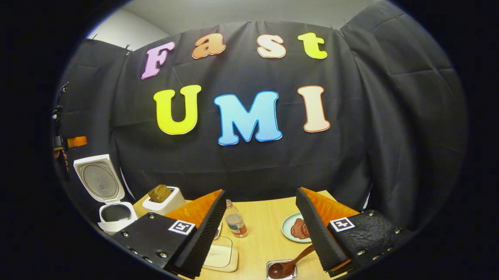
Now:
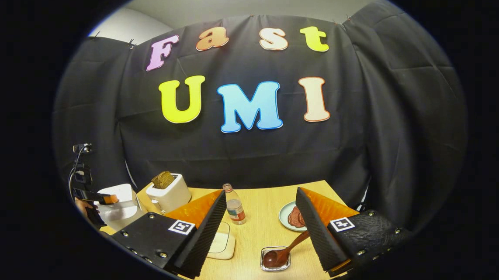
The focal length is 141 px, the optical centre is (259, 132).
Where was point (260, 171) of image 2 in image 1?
[260, 184]
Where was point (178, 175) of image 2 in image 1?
[175, 189]
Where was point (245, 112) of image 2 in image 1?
[243, 124]
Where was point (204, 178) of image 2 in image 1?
[202, 191]
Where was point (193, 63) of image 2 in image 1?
[189, 72]
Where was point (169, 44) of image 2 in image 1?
[165, 51]
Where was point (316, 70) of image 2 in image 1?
[315, 79]
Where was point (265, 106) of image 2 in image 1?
[263, 117]
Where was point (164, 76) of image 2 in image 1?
[159, 85]
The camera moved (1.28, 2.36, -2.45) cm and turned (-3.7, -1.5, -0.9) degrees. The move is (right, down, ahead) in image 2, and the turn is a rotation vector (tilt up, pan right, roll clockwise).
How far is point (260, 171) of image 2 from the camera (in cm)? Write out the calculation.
In image 1: (260, 184)
Lens distortion: too large to triangulate
Depth by eye ≈ 79.5 cm
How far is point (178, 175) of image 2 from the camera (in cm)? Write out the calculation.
In image 1: (175, 189)
Lens distortion: too large to triangulate
Depth by eye ≈ 57.5 cm
